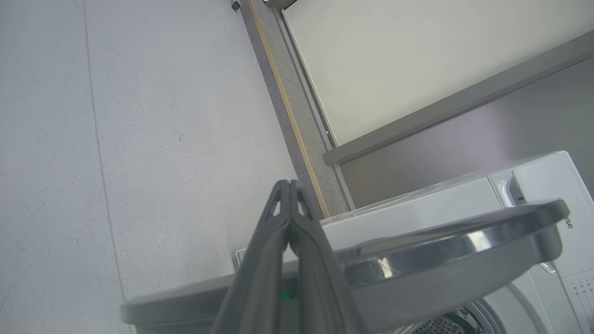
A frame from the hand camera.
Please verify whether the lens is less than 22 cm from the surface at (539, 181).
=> Nope
